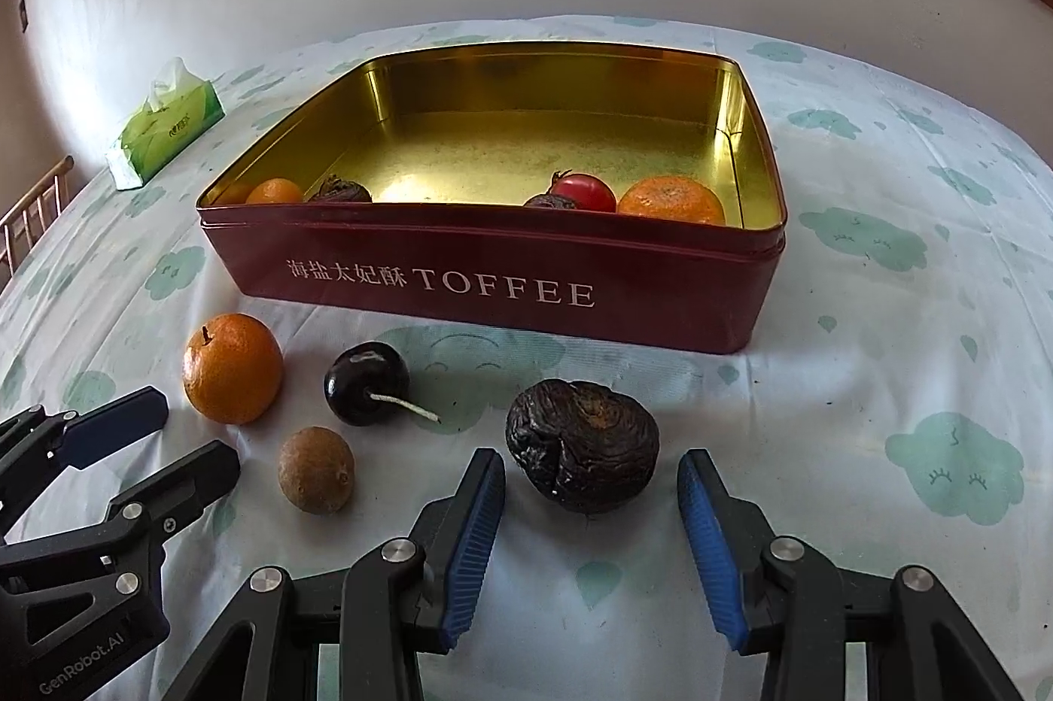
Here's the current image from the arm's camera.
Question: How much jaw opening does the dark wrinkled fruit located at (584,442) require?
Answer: Close to 3.7 cm.

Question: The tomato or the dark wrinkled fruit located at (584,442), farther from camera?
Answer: Probably the tomato.

